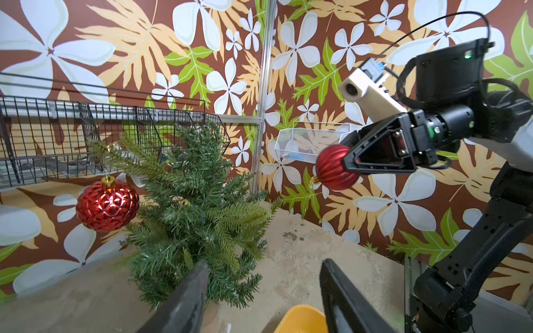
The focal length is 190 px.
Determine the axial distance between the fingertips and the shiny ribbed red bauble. Roughly 14.1 cm
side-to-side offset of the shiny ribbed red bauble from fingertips Right 8.3 cm
